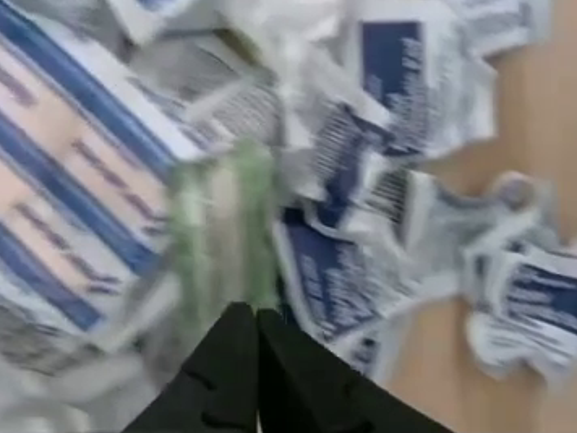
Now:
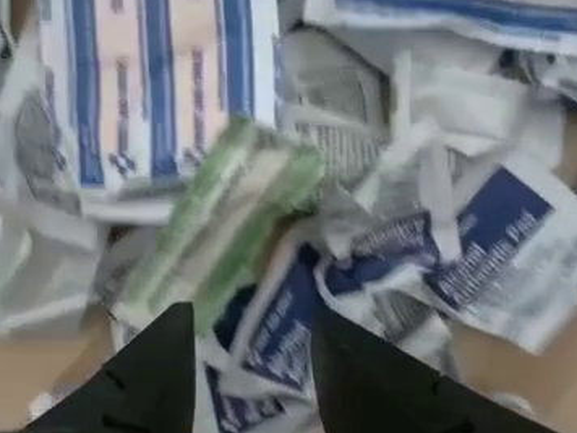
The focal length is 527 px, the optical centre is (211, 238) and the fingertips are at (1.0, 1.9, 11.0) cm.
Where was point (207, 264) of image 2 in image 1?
[237, 292]
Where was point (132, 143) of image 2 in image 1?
[94, 263]
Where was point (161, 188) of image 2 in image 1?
[151, 277]
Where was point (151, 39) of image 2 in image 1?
[27, 165]
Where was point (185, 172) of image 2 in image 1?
[160, 246]
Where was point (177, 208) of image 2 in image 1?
[181, 278]
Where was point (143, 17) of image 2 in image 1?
[3, 154]
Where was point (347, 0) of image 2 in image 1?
out of view
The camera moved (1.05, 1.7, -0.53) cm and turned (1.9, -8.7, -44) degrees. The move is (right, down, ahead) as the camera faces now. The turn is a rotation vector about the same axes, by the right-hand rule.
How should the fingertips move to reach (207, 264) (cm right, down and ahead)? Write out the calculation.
In image 1: (237, 292)
Lens distortion: small
Without the rotation = (237, 292) rotated by (-1.9, 8.7, 44) degrees = (258, 341)
Disparity in y = 341 − 264 = 77 px
Pixels from centre = 341 − 238 = 103 px
Depth = (focal length × move down − pixels from centre × move ahead) / disparity = (527 × 1.7 − 103 × (-0.53)) / 77 = (895.9 − (-54.59)) / 77 = 950.49 / 77 = 12.3 cm
Right of the camera = (x − centre x) × depth / focal length = (207 − 211) × 12.3 / 527 = -0.1 cm
Down from the camera = (y − centre y) × depth / focal length = (264 − 238) × 12.3 / 527 = 0.6 cm
From the fingertips = (right, down, depth) − fingertips = (-0.1, 0.6, 12.3) − (1.0, 1.9, 11.0) = (-1.1, -1.3, 1.3) cm
Would the fingertips close on that exact spot? no
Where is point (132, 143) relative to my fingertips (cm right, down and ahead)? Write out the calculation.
In image 1: (94, 263)
Lens distortion: small
Without the rotation = (94, 263) rotated by (-1.9, 8.7, 44) degrees = (177, 221)
Disparity in y = 221 − 143 = 78 px
Pixels from centre = 221 − 238 = -17 px
Depth = (focal length × move down − pixels from centre × move ahead) / disparity = (527 × 1.7 − (-17) × (-0.53)) / 78 = (895.9 − 9.01) / 78 = 886.89 / 78 = 11.4 cm
Right of the camera = (x − centre x) × depth / focal length = (132 − 211) × 11.4 / 527 = -1.7 cm
Down from the camera = (y − centre y) × depth / focal length = (143 − 238) × 11.4 / 527 = -2.1 cm
From the fingertips = (right, down, depth) − fingertips = (-1.7, -2.1, 11.4) − (1.0, 1.9, 11.0) = (-2.7, -4.0, 0.4) cm
Would the fingertips close on that exact spot? no
